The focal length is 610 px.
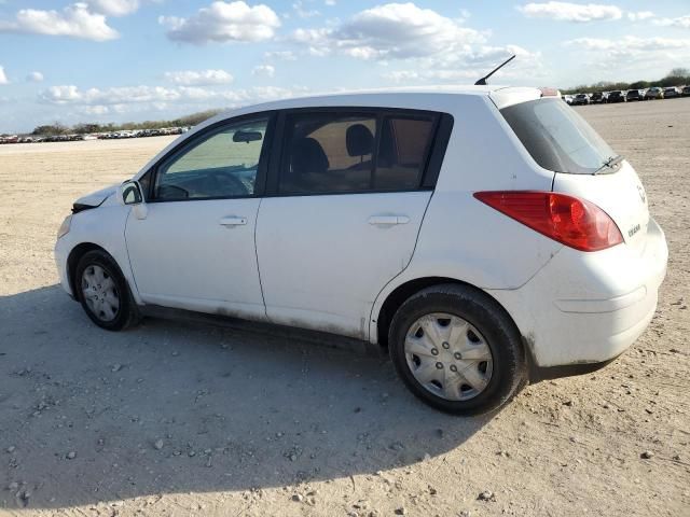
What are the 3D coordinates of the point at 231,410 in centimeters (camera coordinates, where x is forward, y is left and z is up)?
(380, 71, -95)

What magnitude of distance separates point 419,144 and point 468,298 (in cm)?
93

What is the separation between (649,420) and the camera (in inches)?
132

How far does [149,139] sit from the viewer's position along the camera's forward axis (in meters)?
59.4

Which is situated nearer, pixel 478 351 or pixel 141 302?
pixel 478 351

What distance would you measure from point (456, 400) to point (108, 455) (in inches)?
78.4

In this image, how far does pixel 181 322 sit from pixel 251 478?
7.53 ft

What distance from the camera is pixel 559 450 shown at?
317 centimetres

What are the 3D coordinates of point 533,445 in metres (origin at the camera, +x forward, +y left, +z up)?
(3.24, -1.00, -0.99)

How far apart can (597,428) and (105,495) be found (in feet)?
8.61

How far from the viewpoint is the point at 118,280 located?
5016 millimetres

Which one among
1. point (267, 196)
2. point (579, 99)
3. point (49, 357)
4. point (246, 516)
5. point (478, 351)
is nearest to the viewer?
point (246, 516)

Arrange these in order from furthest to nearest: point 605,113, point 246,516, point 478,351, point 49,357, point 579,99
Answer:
point 579,99, point 605,113, point 49,357, point 478,351, point 246,516

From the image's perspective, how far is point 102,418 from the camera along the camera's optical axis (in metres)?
3.80

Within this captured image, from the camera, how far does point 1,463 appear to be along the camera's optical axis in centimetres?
338

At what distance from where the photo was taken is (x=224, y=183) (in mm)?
4398

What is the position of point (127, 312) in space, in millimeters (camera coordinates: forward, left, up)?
(5074, 1810, -454)

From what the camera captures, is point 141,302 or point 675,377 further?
point 141,302

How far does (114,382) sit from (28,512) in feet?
4.40

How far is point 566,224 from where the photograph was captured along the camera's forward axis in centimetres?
305

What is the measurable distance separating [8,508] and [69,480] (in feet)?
0.97

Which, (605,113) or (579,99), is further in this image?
(579,99)

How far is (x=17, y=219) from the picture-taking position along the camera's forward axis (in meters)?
11.0
